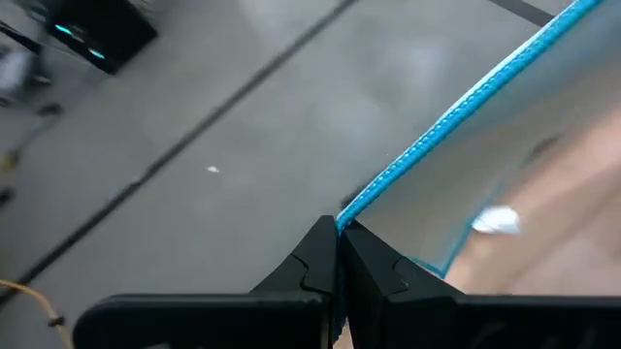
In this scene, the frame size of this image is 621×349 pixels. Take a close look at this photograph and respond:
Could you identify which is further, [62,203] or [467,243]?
[62,203]

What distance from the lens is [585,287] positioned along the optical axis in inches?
13.74

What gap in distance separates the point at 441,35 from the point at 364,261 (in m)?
0.56

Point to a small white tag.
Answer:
(497, 222)

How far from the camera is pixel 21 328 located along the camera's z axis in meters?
0.60

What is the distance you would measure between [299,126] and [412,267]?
1.638 feet

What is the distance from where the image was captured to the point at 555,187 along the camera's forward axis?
39.1 centimetres

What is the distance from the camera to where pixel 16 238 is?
693mm

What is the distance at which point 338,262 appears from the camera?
83 millimetres

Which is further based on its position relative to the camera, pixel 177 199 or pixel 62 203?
pixel 62 203

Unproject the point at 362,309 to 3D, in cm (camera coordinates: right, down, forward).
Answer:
(1.2, 3.1, 7.4)

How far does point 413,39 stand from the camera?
539 millimetres

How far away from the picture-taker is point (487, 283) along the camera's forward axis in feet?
1.25

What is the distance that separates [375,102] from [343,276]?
1.530 ft

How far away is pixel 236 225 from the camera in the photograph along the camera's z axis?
525mm

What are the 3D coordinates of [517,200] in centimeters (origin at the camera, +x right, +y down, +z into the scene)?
(26.3, 2.9, 40.0)

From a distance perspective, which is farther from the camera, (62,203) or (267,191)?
(62,203)

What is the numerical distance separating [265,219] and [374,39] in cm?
37.4
